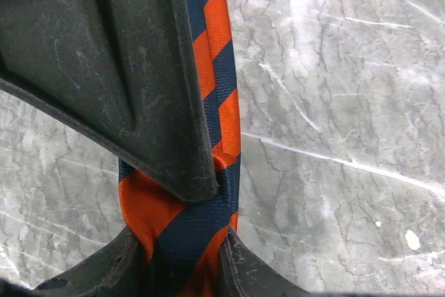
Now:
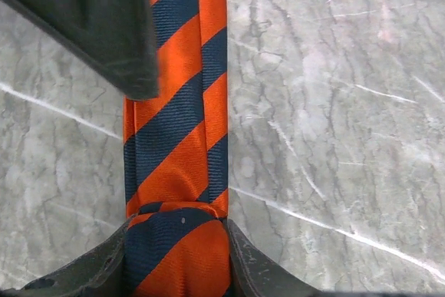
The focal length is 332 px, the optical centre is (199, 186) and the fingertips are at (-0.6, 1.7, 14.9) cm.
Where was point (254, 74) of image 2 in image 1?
[242, 21]
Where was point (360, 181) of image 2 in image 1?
[355, 110]
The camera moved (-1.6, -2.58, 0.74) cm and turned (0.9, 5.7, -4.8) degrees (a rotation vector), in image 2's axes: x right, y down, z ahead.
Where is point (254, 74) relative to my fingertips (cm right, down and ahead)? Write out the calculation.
Match in image 1: (242, 21)
Lens distortion: small
With the camera's turn undone = (242, 21) rotated by (-0.9, -5.7, 4.8) degrees = (222, 32)
Shift in y = 32 - 74 = -42 px
Pixels from centre = 32 - 186 = -154 px
Depth = (focal length * move down - pixels from centre * move ahead) / shift = (332 * (-2.58) - (-154) * 0.74) / (-42) = (-856.56 - (-113.96)) / (-42) = -742.6 / (-42) = 17.7 cm
Right of the camera = (x - centre x) * depth / focal length = (254 - 199) * 17.7 / 332 = 2.9 cm
Down from the camera = (y - centre y) * depth / focal length = (74 - 186) * 17.7 / 332 = -6.0 cm
Offset = (right, down, depth) - fingertips = (2.9, -6.0, 17.7) - (-0.6, 1.7, 14.9) = (3.5, -7.7, 2.8) cm
Would the fingertips close on that exact spot? no
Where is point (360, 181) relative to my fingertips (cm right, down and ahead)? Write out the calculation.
Match in image 1: (355, 110)
Lens distortion: small
With the camera's turn undone = (355, 110) rotated by (-0.9, -5.7, 4.8) degrees = (321, 130)
Shift in y = 130 - 181 = -51 px
Pixels from centre = 130 - 186 = -56 px
Depth = (focal length * move down - pixels from centre * move ahead) / shift = (332 * (-2.58) - (-56) * 0.74) / (-51) = (-856.56 - (-41.44)) / (-51) = -815.12 / (-51) = 16.0 cm
Right of the camera = (x - centre x) * depth / focal length = (360 - 199) * 16.0 / 332 = 7.8 cm
Down from the camera = (y - centre y) * depth / focal length = (181 - 186) * 16.0 / 332 = -0.2 cm
Offset = (right, down, depth) - fingertips = (7.8, -0.2, 16.0) - (-0.6, 1.7, 14.9) = (8.4, -1.9, 1.1) cm
Would the fingertips close on that exact spot? no
